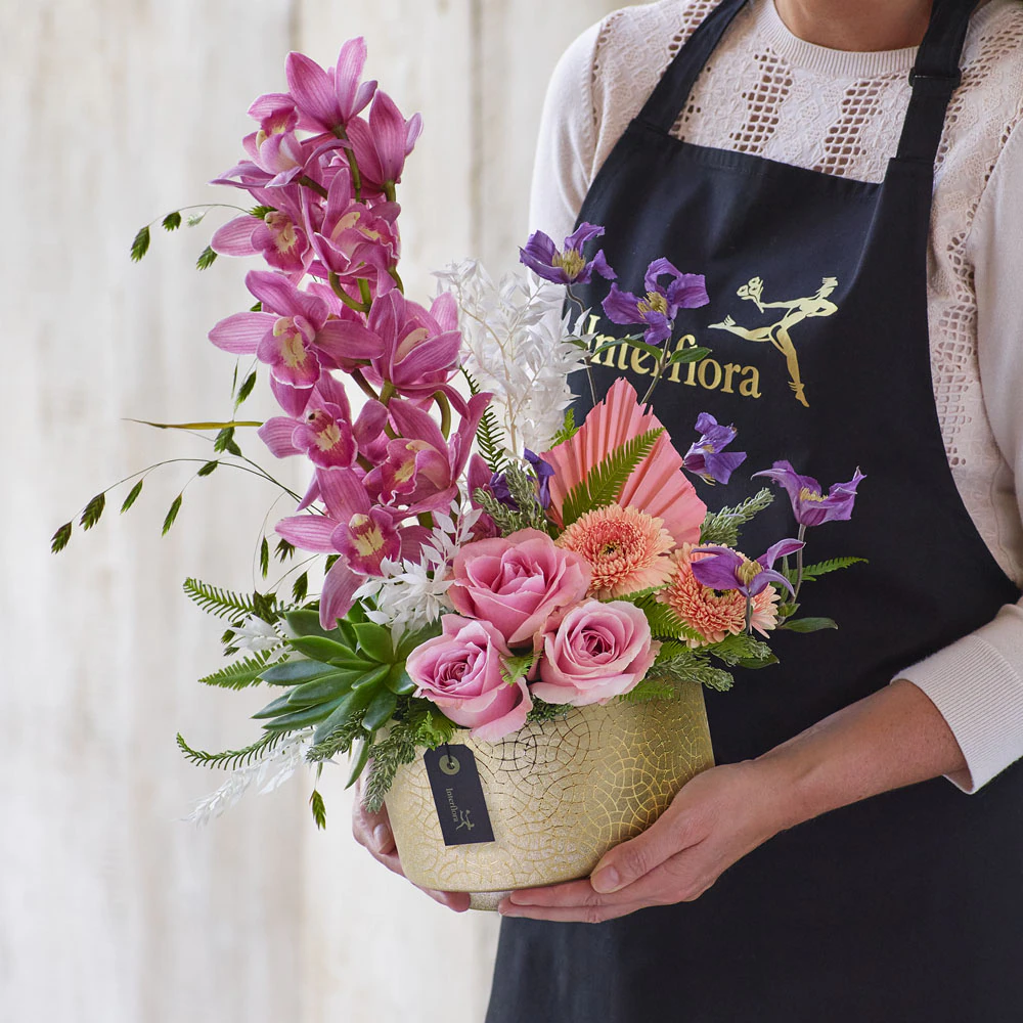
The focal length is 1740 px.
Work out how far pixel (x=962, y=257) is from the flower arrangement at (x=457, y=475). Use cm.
44.0
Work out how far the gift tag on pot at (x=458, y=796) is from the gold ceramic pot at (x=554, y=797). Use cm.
5.5
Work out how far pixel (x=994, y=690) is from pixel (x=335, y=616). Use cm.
45.6
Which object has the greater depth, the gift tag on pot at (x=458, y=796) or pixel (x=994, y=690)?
pixel (x=994, y=690)
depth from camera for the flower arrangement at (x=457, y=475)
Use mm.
943
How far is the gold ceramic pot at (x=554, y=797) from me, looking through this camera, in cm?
97.2
